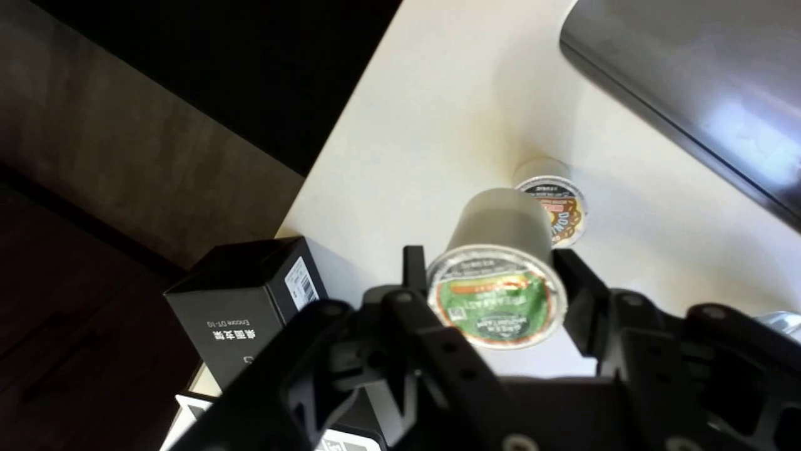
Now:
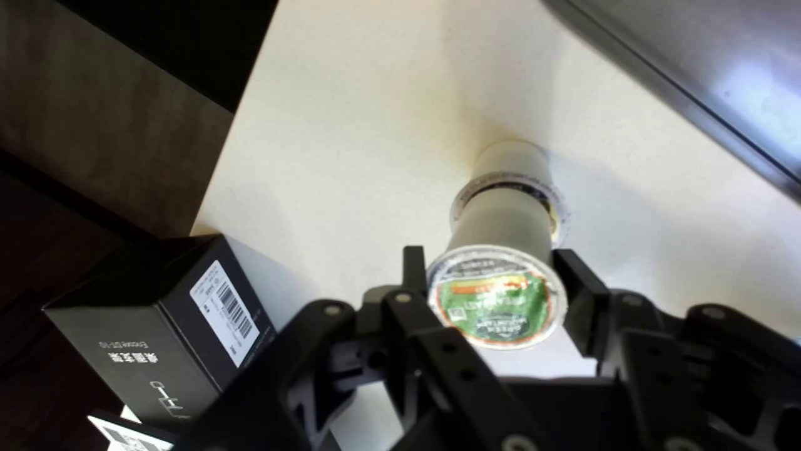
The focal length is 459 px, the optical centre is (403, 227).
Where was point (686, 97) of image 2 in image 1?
[675, 128]
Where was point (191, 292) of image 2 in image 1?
[285, 279]
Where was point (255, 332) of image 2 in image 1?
hidden
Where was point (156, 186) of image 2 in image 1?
[179, 215]
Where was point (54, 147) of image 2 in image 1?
[83, 178]
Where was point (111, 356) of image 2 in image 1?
[215, 334]
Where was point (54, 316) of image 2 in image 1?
[172, 300]
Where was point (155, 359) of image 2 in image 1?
[253, 335]
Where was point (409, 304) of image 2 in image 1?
on the gripper
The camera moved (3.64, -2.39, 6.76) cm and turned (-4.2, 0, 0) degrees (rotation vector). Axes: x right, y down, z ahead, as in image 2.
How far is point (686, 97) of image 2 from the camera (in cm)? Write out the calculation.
Match in image 1: (675, 128)
Lens distortion: small
Corrected for the turn = (675, 128) rotated by (4.2, 0, 0) degrees = (680, 92)
Parallax in x = 680 - 686 = -6 px, too small to triangulate
Depth ≈ 19.3 cm
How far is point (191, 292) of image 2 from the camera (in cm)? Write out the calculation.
Match in image 1: (285, 279)
Lens distortion: small
Corrected for the turn = (285, 279) rotated by (4.2, 0, 0) degrees = (286, 245)
Parallax in x = 286 - 191 = 95 px
Pixels from centre = 286 - 403 = -117 px
Depth = (focal length × move right - pixels from centre × move ahead) / parallax = (459 × 3.64 - (-117) × 6.76) / 95 = (1670.76 - (-790.92)) / 95 = 2461.68 / 95 = 25.9 cm
